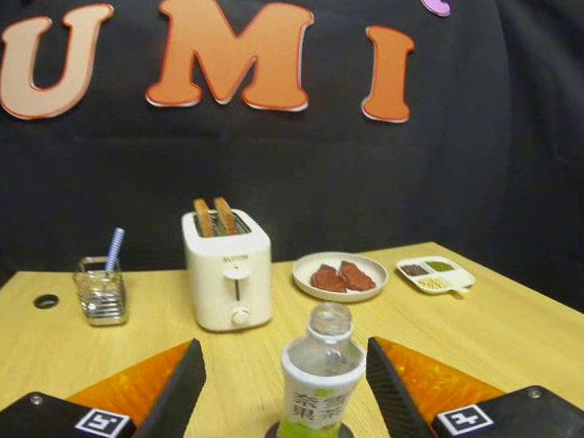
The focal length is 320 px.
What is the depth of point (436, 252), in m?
0.830
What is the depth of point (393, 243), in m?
0.899
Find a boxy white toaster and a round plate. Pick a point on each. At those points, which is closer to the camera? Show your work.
Boxy white toaster: at (227, 257), depth ~ 41.8 cm
Round plate: at (306, 265), depth ~ 68.0 cm
Comparison: 41.8 < 68.0
Closer: boxy white toaster
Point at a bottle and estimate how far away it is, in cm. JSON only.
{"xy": [324, 359], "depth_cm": 17.6}
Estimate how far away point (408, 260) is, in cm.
72.0
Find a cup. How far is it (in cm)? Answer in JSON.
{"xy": [101, 285], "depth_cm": 44.3}
